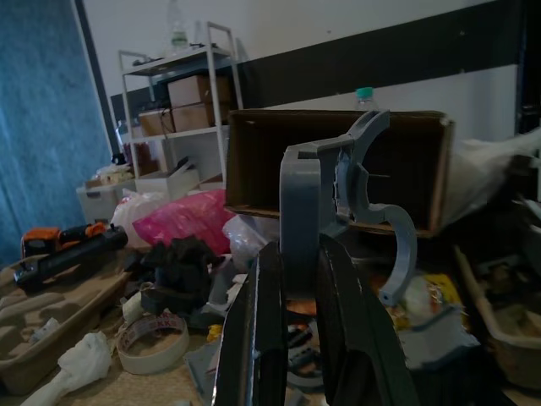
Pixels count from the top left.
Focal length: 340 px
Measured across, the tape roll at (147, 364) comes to 7.7 centimetres.
